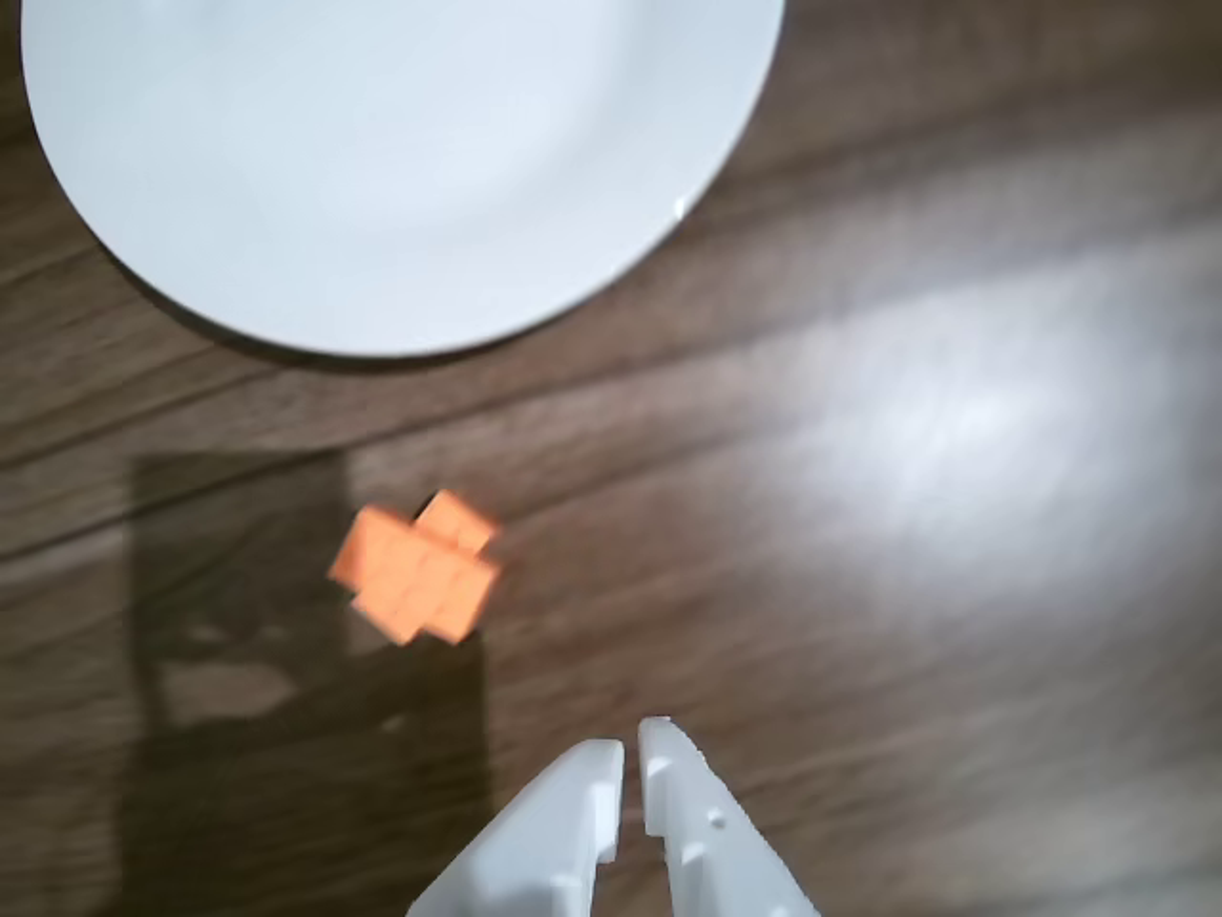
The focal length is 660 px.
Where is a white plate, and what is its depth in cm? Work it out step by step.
Location: (382, 153)
Endpoints: (58, 180), (711, 180)
Size in pixels = 711 − 58 = 653 px
True size ≈ 16.3 cm
Depth = focal length × true size / size in pixels = 660 × 16.3 / 653 = 16.5 cm
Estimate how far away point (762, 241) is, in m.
0.17
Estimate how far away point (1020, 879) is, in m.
0.15
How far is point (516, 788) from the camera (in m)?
0.17
